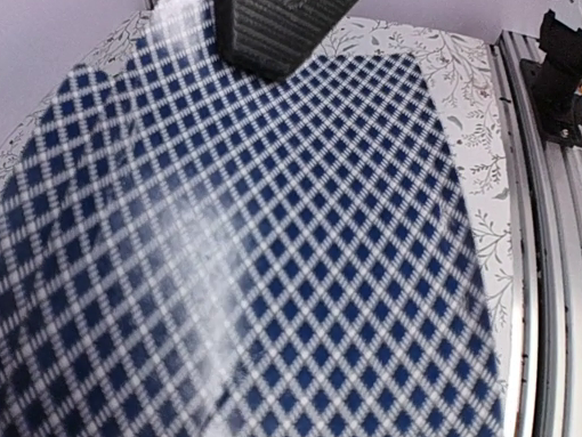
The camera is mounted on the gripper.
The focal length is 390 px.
Input: I want the one farther from the camera, pixel x=506, y=249 or pixel x=523, y=98.
Output: pixel x=523, y=98
Input: Please report the distance between the lens and pixel x=487, y=42. Answer in meters. A rough figure will do.
Output: approx. 0.64 metres
Input: i need the depth for pixel x=485, y=78
Answer in meters. A rough figure will do.
Output: approx. 0.51 metres
Input: Checking: how far is pixel x=391, y=18 from my camera right now in meters? A rough figure will do.
Output: approx. 0.66 metres
Input: Can you tell how far pixel x=552, y=14 is from the camera in meters? A rough figure will do.
Output: approx. 0.37 metres
Input: Is pixel x=523, y=224 out past 0.9 metres from the camera?
Output: no
Input: What is the distance between pixel x=487, y=42 and pixel x=523, y=224, measured point to point in meters? A rough figure will do.
Output: approx. 0.45 metres
